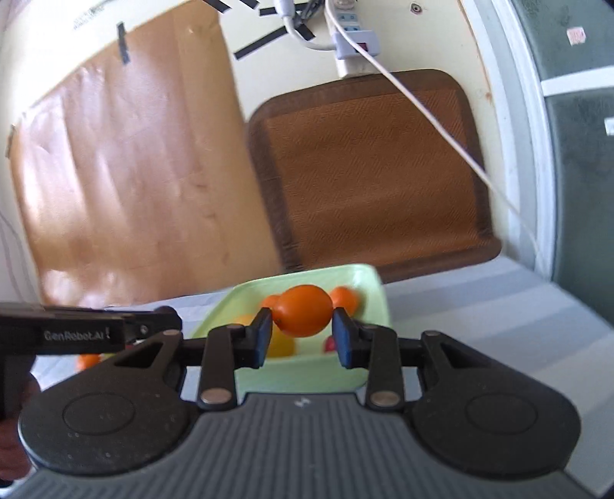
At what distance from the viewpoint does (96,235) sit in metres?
0.532

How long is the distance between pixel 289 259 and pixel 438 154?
0.308 m

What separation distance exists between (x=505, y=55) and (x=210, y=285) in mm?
698

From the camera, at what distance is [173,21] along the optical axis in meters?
0.384

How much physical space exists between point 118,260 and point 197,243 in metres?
0.215

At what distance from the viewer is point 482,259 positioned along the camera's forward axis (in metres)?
0.380

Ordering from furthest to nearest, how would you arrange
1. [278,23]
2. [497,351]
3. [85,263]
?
[85,263]
[278,23]
[497,351]

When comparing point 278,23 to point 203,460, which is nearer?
point 203,460

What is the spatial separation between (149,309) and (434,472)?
57.6cm

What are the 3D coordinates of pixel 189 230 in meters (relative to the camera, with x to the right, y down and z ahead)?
(-0.205, -0.030, 0.504)

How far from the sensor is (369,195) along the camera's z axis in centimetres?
44.2

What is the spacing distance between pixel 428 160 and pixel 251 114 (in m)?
0.290

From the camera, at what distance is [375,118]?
1.308 ft

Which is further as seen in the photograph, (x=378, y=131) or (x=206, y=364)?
(x=378, y=131)

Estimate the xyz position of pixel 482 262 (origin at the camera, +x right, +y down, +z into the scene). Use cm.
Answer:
(28.2, 2.4, 37.9)

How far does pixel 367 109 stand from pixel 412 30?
192 mm

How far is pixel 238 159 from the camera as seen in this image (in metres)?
0.456

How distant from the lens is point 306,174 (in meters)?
0.438

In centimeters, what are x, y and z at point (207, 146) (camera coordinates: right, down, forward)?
(-16.0, -17.2, 45.4)

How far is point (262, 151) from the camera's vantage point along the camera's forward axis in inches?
16.81

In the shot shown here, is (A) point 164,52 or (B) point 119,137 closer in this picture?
(A) point 164,52

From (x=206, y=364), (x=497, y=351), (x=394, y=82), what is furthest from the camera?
(x=394, y=82)

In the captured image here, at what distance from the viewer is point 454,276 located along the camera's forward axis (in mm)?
355
